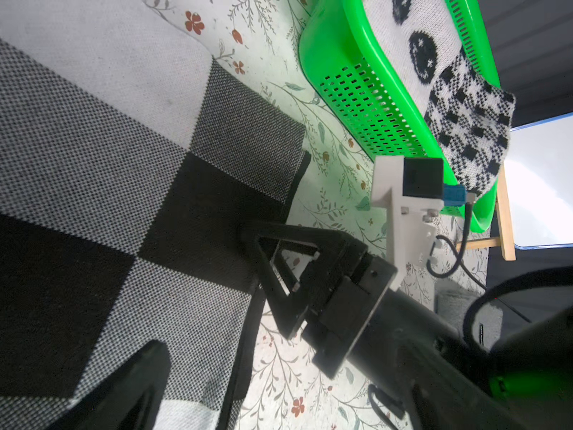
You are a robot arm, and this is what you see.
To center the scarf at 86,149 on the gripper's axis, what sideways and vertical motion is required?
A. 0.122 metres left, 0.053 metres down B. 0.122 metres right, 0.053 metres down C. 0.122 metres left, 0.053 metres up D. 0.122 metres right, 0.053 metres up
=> C
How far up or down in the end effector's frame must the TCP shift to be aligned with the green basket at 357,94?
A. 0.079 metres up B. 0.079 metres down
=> A
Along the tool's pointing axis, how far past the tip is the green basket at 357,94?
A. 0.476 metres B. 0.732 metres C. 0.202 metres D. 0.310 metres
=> C
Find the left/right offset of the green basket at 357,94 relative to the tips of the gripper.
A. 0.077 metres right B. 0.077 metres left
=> A
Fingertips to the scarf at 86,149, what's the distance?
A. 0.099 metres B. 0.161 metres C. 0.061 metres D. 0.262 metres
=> B
